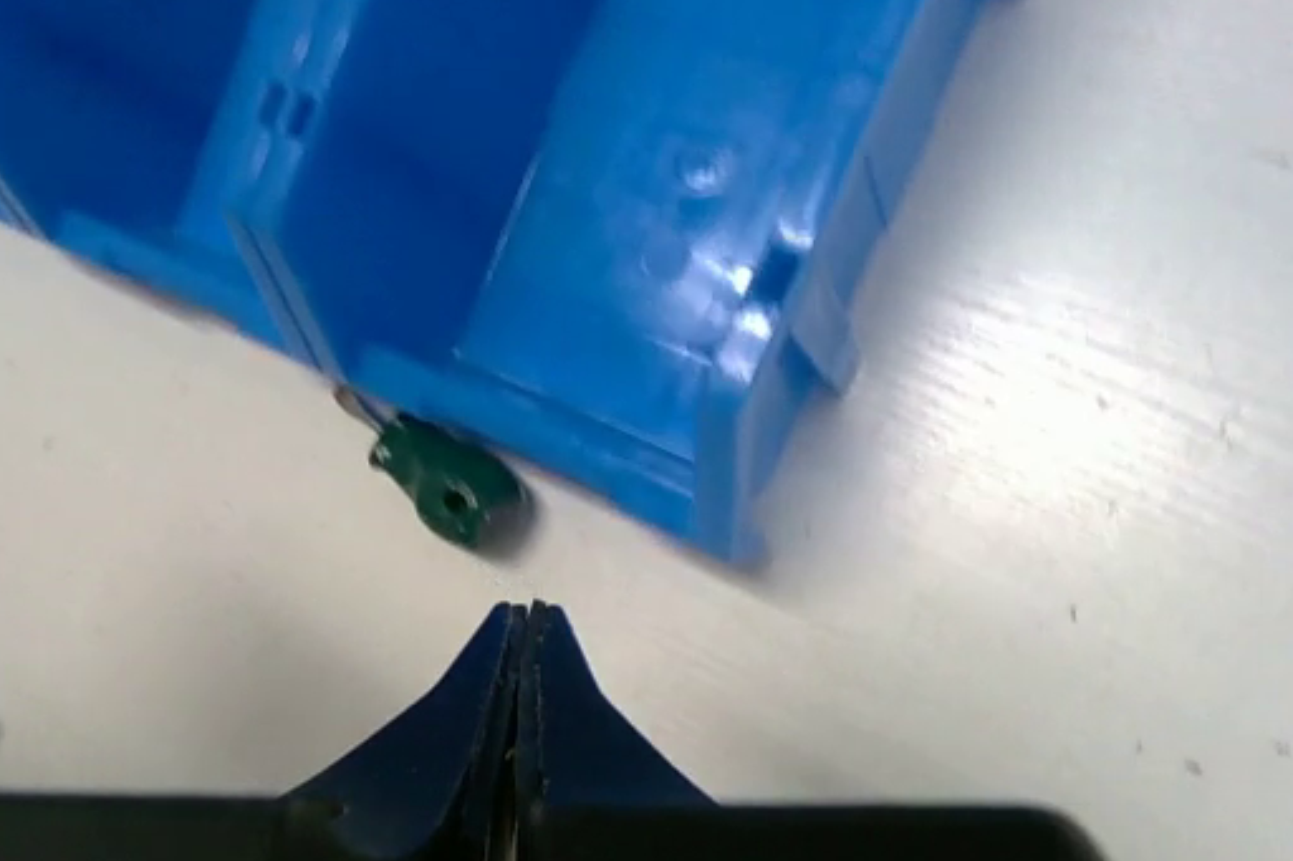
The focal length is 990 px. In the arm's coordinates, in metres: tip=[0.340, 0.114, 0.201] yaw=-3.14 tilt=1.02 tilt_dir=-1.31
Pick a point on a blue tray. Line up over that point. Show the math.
Blue tray: pixel (551, 167)
Spot straight below the gripper: (770, 613)
Error right in the picture ~ -0.076 m
Error up in the picture ~ 0.158 m
Picture right, in the arm's axes = (cos(yaw), sin(yaw)) = (cos(-3.14), sin(-3.14)) = (-1.000, -0.002)
Picture up, in the arm's axes = (-sin(yaw), cos(yaw)) = (0.002, -1.000)
Move = error right * picture right + error up * picture up = -0.076 * (-1.000, -0.002) + 0.158 * (0.002, -1.000) = (0.076, -0.158) m
Goal = tip + move = (0.340, 0.114) + (0.076, -0.158) = (0.416, -0.044) m
Length of the move = sqrt(0.076**2 + (-0.158)**2) = 0.175 m
Already lined up (within 0.02 m)? 0.175 >= 0.02, so no
